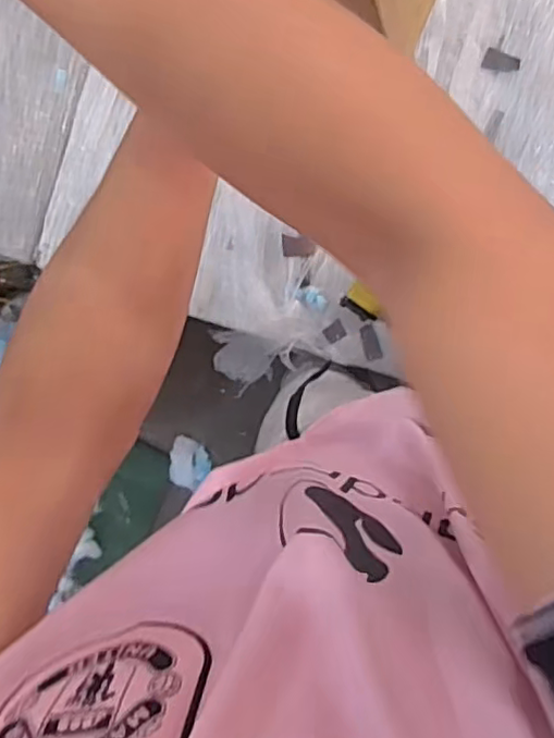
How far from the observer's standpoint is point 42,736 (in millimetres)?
239

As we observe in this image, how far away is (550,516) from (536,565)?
0.01 m

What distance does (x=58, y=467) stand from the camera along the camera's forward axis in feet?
1.10

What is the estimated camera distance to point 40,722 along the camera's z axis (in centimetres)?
24.4

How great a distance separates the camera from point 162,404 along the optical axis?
1.54 meters

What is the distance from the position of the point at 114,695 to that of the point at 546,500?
6.29 inches

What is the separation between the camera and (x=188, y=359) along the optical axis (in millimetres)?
1546

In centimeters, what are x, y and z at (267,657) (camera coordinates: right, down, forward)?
(0.1, 9.0, 23.4)

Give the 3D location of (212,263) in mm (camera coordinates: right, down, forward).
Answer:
(-78, -146, 856)

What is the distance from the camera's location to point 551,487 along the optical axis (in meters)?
0.17

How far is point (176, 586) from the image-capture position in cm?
30.8

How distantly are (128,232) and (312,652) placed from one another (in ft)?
0.68

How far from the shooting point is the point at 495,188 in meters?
0.18

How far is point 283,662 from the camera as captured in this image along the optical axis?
23.2 centimetres

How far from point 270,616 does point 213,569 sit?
2.84 inches

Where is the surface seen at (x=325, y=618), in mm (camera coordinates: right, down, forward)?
(21, 83, 242)
